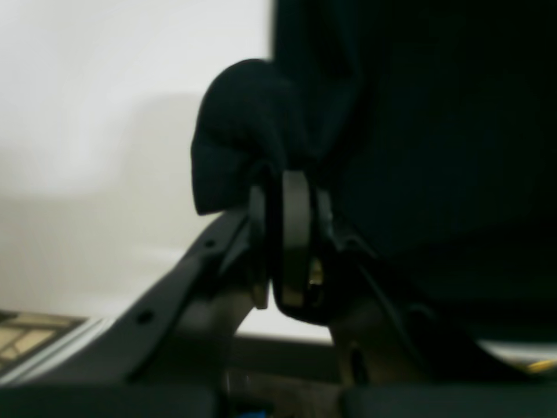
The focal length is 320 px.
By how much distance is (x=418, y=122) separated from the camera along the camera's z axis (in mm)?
154

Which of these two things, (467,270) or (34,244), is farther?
(34,244)

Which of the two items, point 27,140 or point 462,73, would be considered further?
point 27,140

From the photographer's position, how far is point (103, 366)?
52 millimetres

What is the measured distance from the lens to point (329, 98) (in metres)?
0.159

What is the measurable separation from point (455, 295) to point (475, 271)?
0.052 feet

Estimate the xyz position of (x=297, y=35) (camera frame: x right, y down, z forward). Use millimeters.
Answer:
(10, -91, 167)

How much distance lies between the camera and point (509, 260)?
5.93 inches

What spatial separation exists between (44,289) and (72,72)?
180mm

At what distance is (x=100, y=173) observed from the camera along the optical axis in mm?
231

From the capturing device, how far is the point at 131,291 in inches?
9.43

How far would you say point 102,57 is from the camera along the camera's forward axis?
0.216 meters

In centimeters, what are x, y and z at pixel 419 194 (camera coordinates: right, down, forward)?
(7.1, -0.7, 15.7)

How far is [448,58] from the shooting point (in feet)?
0.491

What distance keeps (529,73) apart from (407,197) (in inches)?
3.19

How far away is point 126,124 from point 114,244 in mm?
88

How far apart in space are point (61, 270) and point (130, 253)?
0.249 ft

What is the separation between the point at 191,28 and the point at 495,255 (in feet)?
0.693

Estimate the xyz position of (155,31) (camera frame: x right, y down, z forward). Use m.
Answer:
(-0.077, -0.111, 0.200)

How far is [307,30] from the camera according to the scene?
0.165m

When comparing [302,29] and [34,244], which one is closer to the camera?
[302,29]
